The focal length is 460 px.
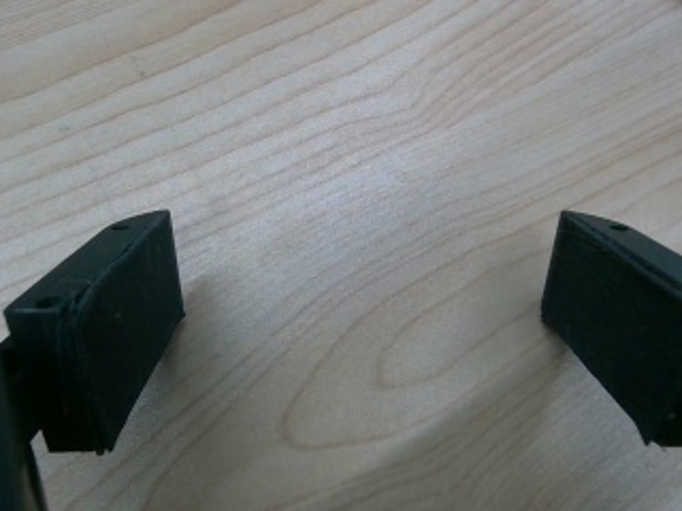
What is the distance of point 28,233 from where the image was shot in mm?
106

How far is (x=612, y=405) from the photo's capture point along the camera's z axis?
9.4 centimetres

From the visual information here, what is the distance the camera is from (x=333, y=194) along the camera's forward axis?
113 millimetres

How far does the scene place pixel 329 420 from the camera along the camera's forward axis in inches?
3.63

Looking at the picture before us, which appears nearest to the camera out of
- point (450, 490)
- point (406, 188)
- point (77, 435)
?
point (77, 435)

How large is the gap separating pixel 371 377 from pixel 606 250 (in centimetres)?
5.0

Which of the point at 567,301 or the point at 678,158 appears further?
the point at 678,158

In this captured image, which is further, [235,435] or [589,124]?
[589,124]

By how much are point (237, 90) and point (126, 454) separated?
0.302 ft

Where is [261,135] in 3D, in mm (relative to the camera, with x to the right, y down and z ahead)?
(-21, -31, 120)

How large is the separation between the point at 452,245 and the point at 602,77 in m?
0.07

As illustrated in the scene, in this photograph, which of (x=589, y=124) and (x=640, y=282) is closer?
(x=640, y=282)

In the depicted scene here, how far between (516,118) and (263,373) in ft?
0.30

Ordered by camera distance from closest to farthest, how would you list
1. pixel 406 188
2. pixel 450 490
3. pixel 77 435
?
1. pixel 77 435
2. pixel 450 490
3. pixel 406 188

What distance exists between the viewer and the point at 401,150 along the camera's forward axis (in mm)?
119

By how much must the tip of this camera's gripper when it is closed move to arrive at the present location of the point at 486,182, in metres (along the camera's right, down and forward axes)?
(0.033, -0.014, 0.008)

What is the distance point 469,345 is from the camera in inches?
3.90

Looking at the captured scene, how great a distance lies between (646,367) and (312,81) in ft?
0.34

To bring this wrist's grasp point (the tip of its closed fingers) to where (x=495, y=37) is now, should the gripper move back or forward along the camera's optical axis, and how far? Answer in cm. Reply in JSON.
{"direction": "forward", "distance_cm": 2.8}

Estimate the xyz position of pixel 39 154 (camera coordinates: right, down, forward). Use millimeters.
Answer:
(-76, -26, 115)

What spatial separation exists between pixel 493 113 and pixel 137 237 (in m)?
0.10

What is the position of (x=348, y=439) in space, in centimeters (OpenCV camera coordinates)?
(0.1, 3.6, 9.1)

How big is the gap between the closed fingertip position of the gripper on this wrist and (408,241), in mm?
12

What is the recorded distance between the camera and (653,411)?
2.49 inches

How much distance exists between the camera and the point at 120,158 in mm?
115

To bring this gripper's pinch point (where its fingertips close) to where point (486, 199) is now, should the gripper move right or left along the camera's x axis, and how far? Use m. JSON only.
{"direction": "right", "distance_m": 0.032}

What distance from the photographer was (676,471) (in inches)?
3.53
